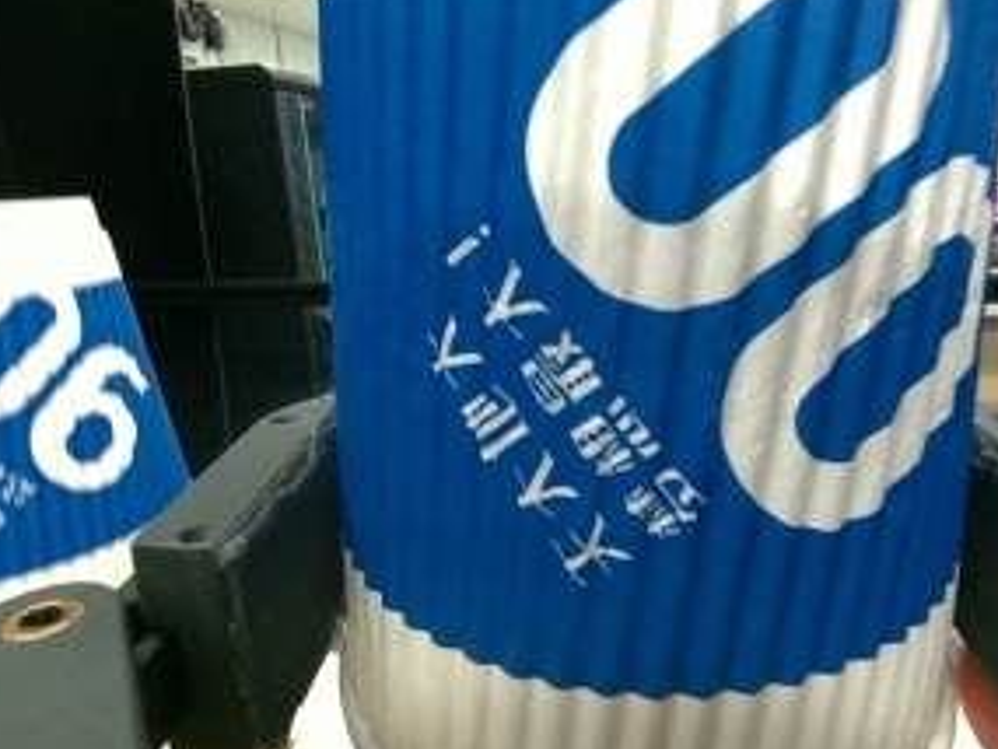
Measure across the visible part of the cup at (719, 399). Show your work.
True size ≈ 5.8 cm
Edges: (337, 399), (975, 399)
Apparent size = 975 - 337 = 638 px
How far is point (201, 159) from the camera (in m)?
1.362
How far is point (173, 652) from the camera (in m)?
0.067
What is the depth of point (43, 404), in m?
0.147
